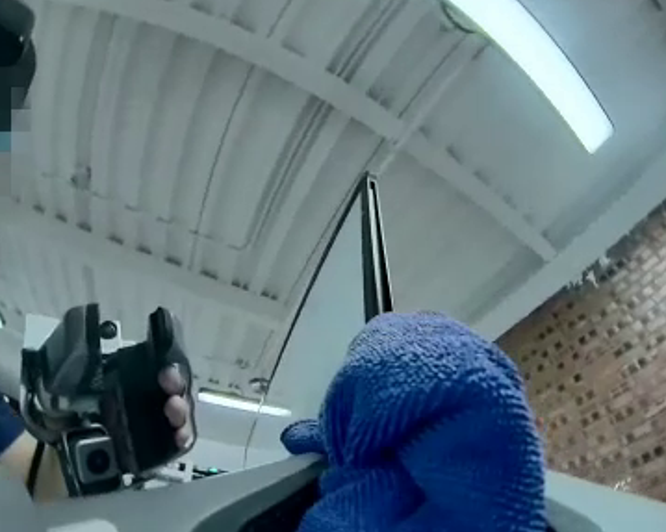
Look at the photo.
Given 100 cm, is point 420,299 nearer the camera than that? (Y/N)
N

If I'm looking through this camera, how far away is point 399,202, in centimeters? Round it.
That's 166 cm.

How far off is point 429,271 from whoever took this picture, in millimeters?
Approximately 1927 mm.

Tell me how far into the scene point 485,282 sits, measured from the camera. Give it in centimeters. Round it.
192 cm.

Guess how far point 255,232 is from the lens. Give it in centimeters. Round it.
Around 190 cm.

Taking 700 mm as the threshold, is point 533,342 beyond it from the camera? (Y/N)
Y

